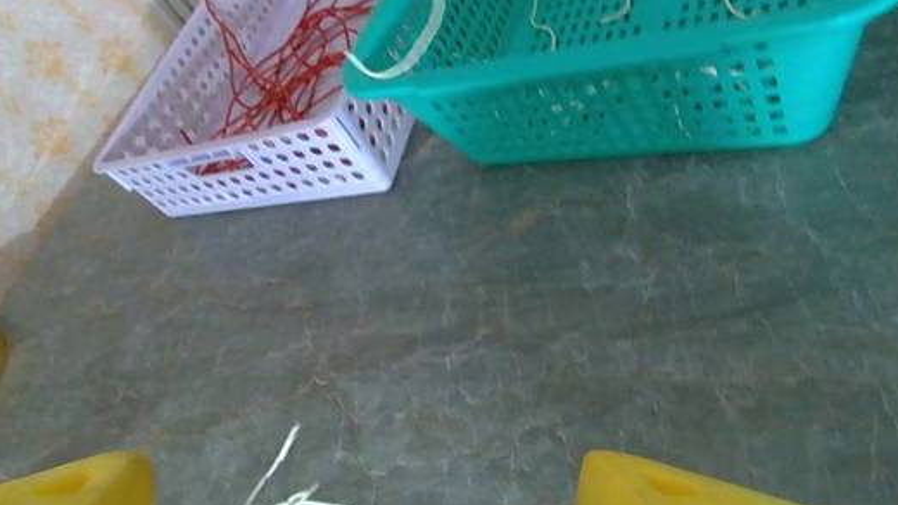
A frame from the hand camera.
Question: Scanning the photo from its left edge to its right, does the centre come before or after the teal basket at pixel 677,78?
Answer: before

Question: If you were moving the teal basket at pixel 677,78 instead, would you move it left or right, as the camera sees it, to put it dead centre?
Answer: left

